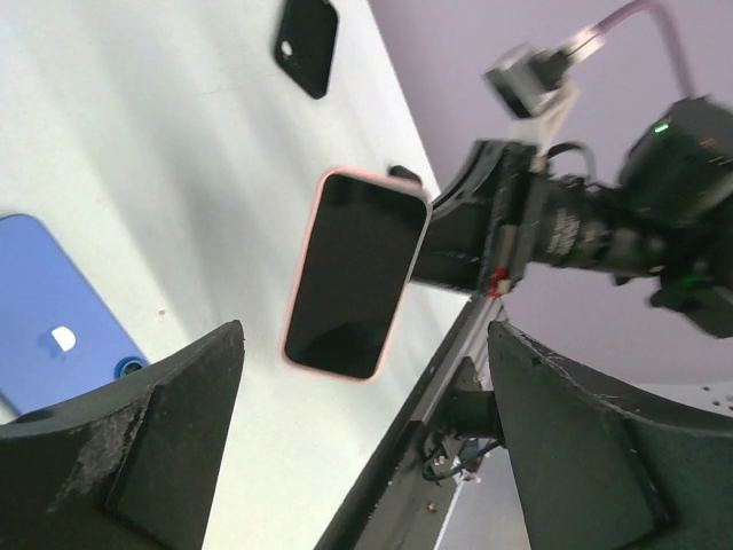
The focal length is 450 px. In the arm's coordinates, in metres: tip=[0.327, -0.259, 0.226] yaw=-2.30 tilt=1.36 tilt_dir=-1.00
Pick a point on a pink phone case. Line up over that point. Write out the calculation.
Pink phone case: pixel (414, 188)
Going straight down, the gripper lands at: (94, 381)
Error right in the picture ≈ 0.096 m
Error up in the picture ≈ 0.114 m
Picture right, in the arm's axes = (cos(yaw), sin(yaw)) = (cos(-2.30), sin(-2.30)) = (-0.666, -0.746)
Picture up, in the arm's axes = (-sin(yaw), cos(yaw)) = (0.746, -0.666)
Move = error right × picture right + error up × picture up = 0.096 × (-0.666, -0.746) + 0.114 × (0.746, -0.666) = (0.021, -0.148) m
New position = tip + move = (0.327, -0.259) + (0.021, -0.148) = (0.348, -0.407) m
Distance to move = √(0.021² + (-0.148)²) = 0.149 m
Lined up already (within 0.02 m)? 0.149 ≥ 0.02, so no
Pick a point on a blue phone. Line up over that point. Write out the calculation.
Blue phone: pixel (64, 346)
Going straight down, the gripper lands at: (94, 381)
Error right in the picture ≈ -0.022 m
Error up in the picture ≈ 0.017 m
Picture right, in the arm's axes = (cos(yaw), sin(yaw)) = (cos(-2.30), sin(-2.30)) = (-0.666, -0.746)
Picture up, in the arm's axes = (-sin(yaw), cos(yaw)) = (0.746, -0.666)
Move = error right × picture right + error up × picture up = -0.022 × (-0.666, -0.746) + 0.017 × (0.746, -0.666) = (0.027, 0.005) m
New position = tip + move = (0.327, -0.259) + (0.027, 0.005) = (0.354, -0.254) m
Distance to move = √(0.027² + 0.005²) = 0.027 m
Lined up already (within 0.02 m)? 0.027 ≥ 0.02, so no
